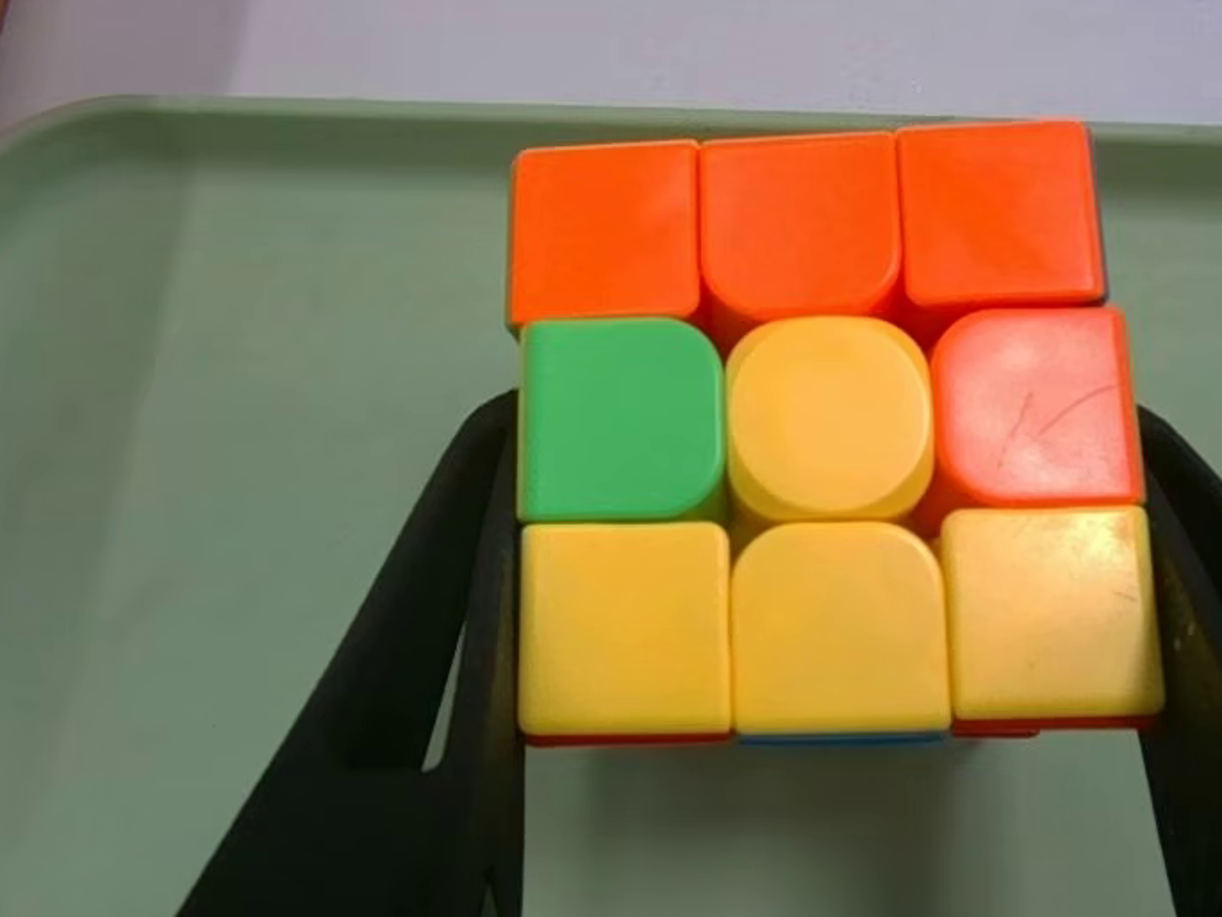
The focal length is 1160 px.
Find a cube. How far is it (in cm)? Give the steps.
Location: (832, 418)
Opposite edges: (727, 422), (932, 415)
Size in pixels = sqrt((932 - 727)^2 + (422 - 415)^2) = 205 px
Real size: about 1.9 cm
Depth = focal length * real size / size in pixels = 1160 * 1.9 / 205 = 10.8 cm
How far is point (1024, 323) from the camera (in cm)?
10.9
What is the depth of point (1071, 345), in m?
0.109
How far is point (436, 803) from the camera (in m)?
0.081
